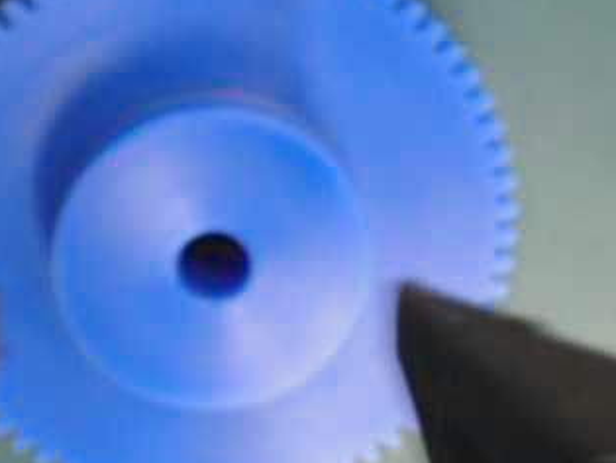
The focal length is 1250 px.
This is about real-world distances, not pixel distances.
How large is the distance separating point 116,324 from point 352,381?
0.045m

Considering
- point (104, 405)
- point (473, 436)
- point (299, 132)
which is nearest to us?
point (473, 436)

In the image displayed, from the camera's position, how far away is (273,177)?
20.0 cm

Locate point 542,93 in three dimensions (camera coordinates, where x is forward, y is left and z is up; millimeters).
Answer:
(222, -41, 24)

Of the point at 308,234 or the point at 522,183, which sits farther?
the point at 522,183

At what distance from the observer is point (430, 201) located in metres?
0.212

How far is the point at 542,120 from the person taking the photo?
22.4 cm

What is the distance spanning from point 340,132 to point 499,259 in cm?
3.7

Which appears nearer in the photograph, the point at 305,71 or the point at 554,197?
the point at 305,71

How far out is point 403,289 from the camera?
0.524 ft

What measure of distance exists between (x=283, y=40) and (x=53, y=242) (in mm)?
49

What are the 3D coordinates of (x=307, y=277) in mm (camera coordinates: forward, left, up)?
(205, 0, -8)

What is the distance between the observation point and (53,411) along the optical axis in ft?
0.716

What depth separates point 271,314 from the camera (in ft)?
0.676

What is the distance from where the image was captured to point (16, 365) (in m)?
0.214

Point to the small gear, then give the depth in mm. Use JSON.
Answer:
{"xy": [208, 263], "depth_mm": 209}

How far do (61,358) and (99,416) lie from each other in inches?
0.52

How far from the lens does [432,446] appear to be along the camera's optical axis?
0.148 m
